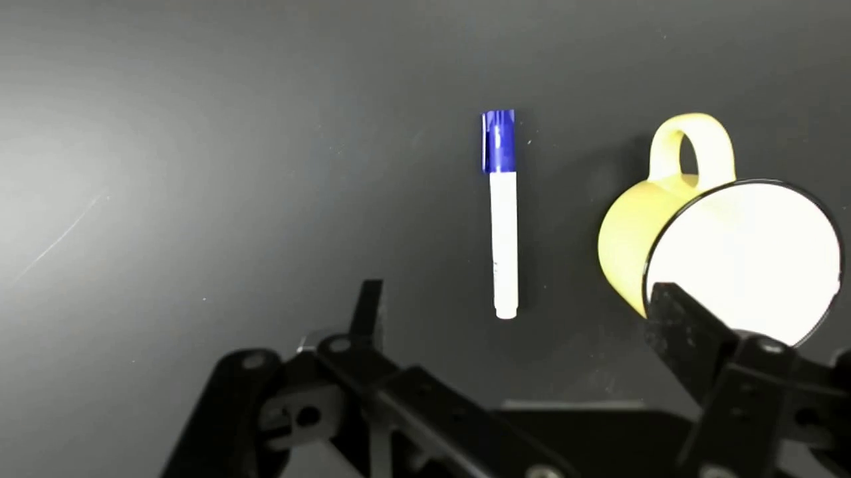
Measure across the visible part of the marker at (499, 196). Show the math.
True size: about 13.3 cm
Opposite edges: (497, 110), (503, 319)
Size in pixels = sqrt((503 - 497)^2 + (319 - 110)^2) = 209 px
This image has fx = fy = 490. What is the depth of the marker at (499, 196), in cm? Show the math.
Distance from the camera = focal length * true size / size in pixels = 490 * 13.3 / 209 = 31.2 cm
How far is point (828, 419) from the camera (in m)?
0.112
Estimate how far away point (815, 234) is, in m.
0.232
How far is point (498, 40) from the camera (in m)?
0.293
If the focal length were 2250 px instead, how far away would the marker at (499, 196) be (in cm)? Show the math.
Distance from the camera = focal length * true size / size in pixels = 2250 * 13.3 / 209 = 143.2 cm
